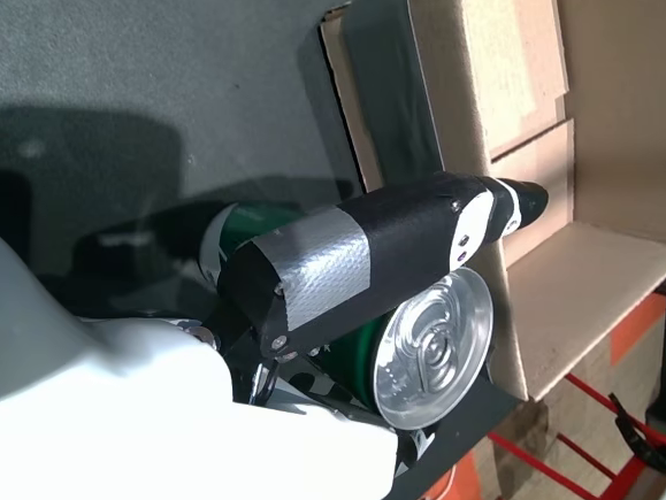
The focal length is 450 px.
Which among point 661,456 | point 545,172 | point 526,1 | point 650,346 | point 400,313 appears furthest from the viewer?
point 650,346

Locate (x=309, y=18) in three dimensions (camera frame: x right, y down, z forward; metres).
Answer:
(-0.011, -0.114, 0.224)

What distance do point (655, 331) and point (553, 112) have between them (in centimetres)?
298.1

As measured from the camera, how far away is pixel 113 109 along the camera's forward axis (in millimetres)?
187

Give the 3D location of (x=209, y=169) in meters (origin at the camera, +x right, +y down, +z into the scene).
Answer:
(-0.058, -0.038, 0.214)

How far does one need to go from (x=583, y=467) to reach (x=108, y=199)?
10.143 ft

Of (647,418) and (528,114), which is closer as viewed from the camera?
(528,114)

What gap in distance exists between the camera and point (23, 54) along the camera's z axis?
16.7 centimetres

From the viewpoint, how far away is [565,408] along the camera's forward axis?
2218 millimetres

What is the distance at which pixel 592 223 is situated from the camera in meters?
0.367

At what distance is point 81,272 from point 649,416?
150.68 inches

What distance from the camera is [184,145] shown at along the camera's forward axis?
0.675 ft

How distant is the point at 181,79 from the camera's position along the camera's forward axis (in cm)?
19.8

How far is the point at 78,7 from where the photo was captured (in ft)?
0.566

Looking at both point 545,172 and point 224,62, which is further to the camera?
point 545,172

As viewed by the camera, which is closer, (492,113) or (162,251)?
(162,251)

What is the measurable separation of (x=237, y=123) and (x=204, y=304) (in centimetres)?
9.1

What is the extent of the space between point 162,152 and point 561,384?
2355 mm

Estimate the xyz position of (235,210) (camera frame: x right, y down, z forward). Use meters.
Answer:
(-0.045, -0.018, 0.212)

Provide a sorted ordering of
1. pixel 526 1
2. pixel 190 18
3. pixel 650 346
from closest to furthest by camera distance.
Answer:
pixel 190 18, pixel 526 1, pixel 650 346

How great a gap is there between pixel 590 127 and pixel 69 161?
333 mm

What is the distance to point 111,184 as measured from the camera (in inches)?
7.61

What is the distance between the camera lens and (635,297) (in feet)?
0.946
